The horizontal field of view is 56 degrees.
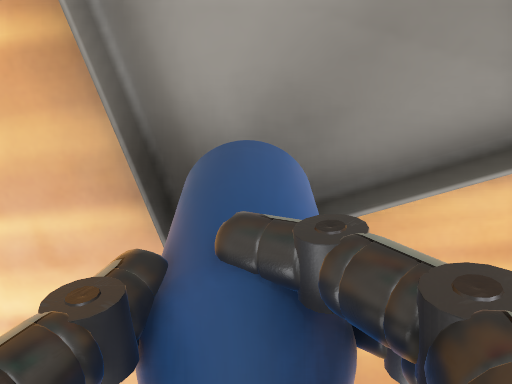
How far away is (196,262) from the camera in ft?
0.376

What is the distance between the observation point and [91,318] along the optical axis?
0.096m

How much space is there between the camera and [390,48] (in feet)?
0.720

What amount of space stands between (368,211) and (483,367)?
0.160 metres

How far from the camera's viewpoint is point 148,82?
9.05 inches

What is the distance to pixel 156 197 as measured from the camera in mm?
231

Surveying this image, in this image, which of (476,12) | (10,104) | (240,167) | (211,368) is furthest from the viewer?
(10,104)

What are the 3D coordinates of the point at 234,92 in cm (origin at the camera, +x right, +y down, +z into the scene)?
(-1.0, -4.8, 22.9)

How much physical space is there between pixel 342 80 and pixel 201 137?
0.241 ft

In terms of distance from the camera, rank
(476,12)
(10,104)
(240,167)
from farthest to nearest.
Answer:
1. (10,104)
2. (476,12)
3. (240,167)

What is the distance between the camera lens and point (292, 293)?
0.105 meters

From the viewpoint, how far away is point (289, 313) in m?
0.102

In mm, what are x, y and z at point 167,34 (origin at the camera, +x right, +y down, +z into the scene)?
(-41, -73, 222)

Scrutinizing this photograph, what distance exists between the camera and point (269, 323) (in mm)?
98

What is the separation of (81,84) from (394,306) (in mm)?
203

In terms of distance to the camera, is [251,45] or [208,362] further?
[251,45]

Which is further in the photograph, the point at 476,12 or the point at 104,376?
the point at 476,12

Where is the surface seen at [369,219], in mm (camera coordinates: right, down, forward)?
(59, 14, 250)

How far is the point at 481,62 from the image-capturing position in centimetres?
21.9

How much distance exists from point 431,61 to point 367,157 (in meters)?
0.053

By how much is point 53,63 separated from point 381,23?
0.157 meters

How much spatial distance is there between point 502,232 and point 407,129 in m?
0.077

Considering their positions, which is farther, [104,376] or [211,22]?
[211,22]
